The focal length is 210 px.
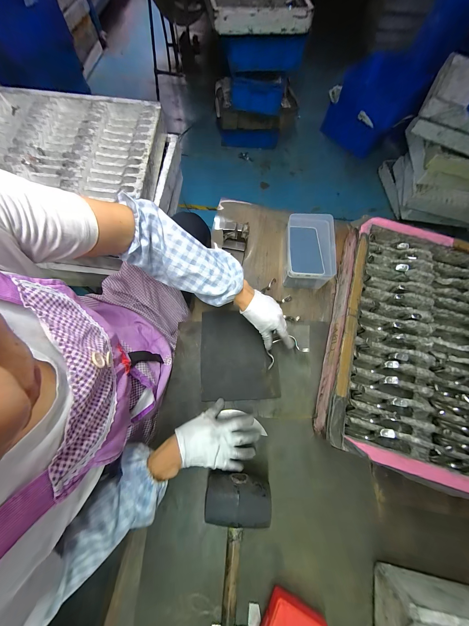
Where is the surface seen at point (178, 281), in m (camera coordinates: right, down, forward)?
(-0.106, -0.060, 0.392)

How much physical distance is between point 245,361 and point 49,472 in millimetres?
352

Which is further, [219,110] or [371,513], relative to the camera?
[219,110]

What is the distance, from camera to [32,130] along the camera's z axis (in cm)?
62.7

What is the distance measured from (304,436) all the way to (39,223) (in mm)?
587

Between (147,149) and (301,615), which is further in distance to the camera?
(147,149)

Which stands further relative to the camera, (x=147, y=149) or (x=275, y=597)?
(x=147, y=149)

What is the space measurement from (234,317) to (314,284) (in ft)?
0.76

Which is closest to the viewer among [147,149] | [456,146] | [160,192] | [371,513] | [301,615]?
[301,615]

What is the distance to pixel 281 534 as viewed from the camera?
40.4cm

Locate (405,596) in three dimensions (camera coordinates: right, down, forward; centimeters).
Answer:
(27.1, 44.8, 32.6)

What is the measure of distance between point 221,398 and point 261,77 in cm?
206.2

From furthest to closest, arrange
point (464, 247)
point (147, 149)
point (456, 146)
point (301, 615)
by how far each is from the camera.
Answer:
point (456, 146) > point (147, 149) > point (464, 247) > point (301, 615)

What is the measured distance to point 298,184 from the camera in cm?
194.8

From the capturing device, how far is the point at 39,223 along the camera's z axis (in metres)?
0.22

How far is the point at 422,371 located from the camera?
1.408ft

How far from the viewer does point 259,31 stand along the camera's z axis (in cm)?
116.9

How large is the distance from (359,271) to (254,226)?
301mm

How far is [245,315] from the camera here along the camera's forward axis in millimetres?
424

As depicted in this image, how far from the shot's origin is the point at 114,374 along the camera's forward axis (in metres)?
0.28

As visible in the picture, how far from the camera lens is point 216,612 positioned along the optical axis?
360 millimetres

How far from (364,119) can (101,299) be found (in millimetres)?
2527

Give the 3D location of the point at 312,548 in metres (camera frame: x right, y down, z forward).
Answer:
(0.148, 0.451, 0.395)
